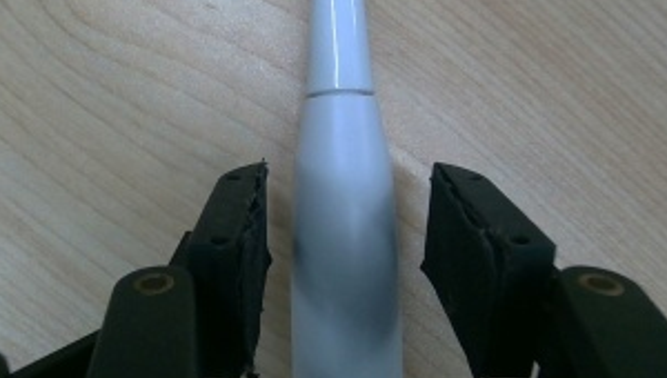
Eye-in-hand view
Locate the white toothbrush-like wand and estimate the distance from the camera (inches).
column 343, row 239, 3.5 in
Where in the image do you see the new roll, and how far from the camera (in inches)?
No new roll in view, so I can't say.
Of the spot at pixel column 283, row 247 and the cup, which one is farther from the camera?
I don't see the cup anywhere in the frame.
